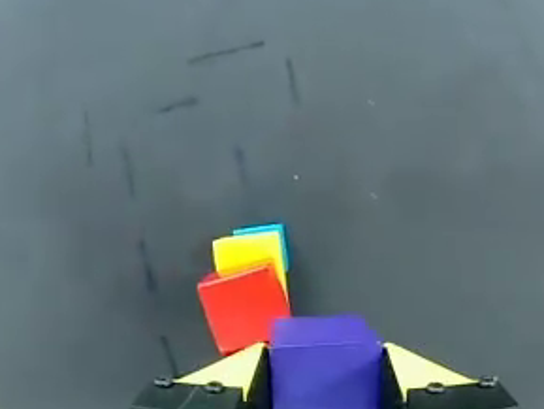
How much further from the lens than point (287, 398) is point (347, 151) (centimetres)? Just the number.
17.4
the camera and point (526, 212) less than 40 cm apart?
Yes
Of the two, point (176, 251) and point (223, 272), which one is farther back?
point (176, 251)
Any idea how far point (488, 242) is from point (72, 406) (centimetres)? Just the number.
35.8
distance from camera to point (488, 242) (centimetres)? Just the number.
25.8
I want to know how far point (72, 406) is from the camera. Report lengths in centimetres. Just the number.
27.3
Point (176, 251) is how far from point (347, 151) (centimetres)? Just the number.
13.8
